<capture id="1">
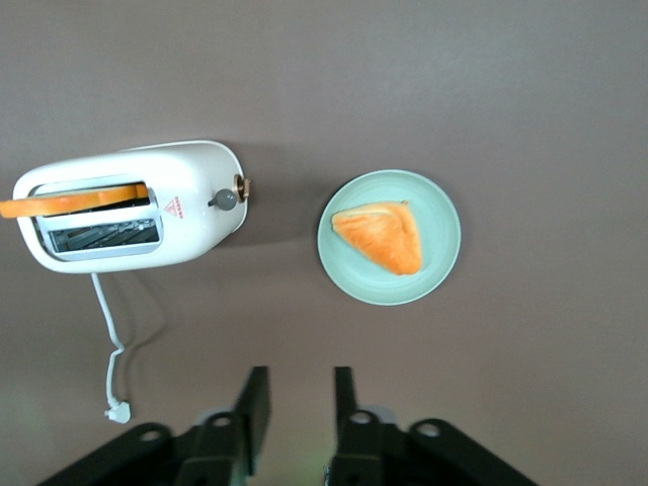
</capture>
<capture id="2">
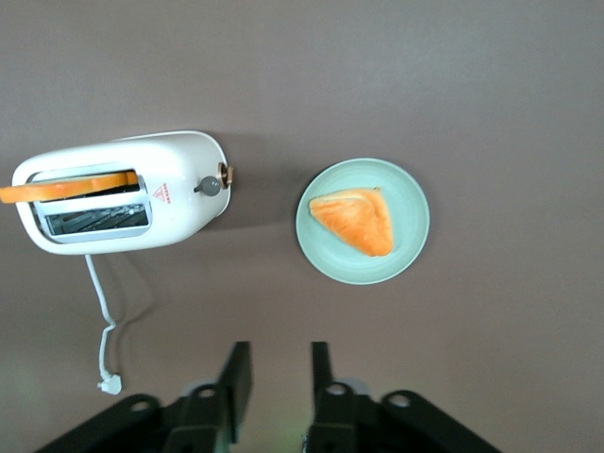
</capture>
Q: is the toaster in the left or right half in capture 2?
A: left
